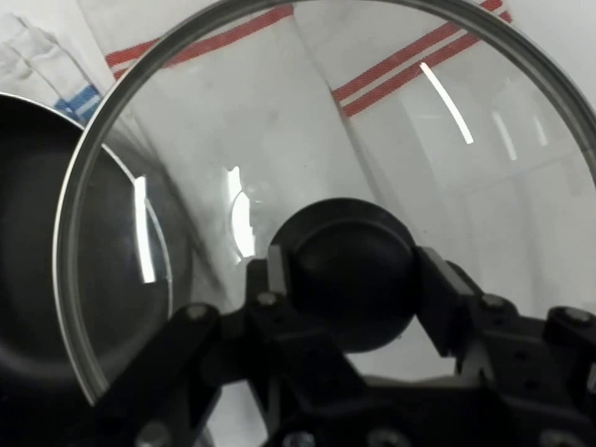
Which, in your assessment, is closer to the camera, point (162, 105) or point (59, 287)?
point (59, 287)

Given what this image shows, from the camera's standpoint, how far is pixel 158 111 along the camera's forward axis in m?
0.357

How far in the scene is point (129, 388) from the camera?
91mm

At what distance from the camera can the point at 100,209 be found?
0.209 metres

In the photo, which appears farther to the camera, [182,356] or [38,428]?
[38,428]

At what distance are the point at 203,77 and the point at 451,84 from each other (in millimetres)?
192

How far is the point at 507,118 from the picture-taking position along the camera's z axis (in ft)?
1.192

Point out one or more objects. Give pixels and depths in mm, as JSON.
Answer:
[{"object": "lid", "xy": [394, 136], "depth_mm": 364}, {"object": "pot", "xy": [9, 248], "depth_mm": 364}]

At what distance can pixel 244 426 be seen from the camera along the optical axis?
0.385 metres

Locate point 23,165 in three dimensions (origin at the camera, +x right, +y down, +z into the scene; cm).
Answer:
(-22.4, -4.8, 35.8)

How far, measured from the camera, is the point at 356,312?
0.155 metres

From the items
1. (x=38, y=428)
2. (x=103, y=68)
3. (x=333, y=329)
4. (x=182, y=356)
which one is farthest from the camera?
(x=103, y=68)

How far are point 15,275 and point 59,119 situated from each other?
0.162 m

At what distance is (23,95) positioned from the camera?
0.356 m

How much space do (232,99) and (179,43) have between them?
0.158 meters

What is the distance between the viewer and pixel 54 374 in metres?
0.362

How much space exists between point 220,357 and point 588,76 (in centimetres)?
37.2

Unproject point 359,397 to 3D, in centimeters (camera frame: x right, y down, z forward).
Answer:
(1.1, 3.2, 8.5)
